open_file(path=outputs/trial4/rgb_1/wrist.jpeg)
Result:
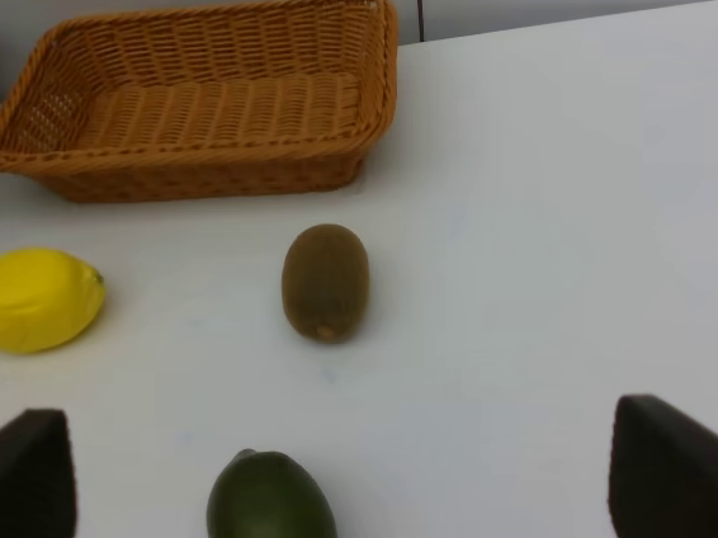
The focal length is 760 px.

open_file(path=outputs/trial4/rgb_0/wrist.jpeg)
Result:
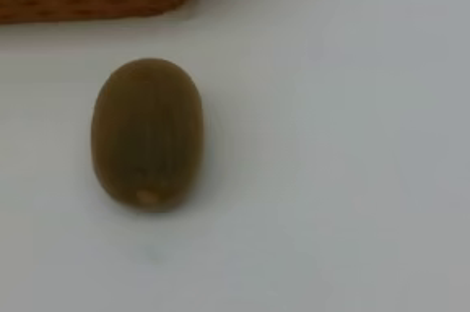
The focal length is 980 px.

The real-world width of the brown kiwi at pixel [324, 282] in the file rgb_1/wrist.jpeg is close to 0.05 m.
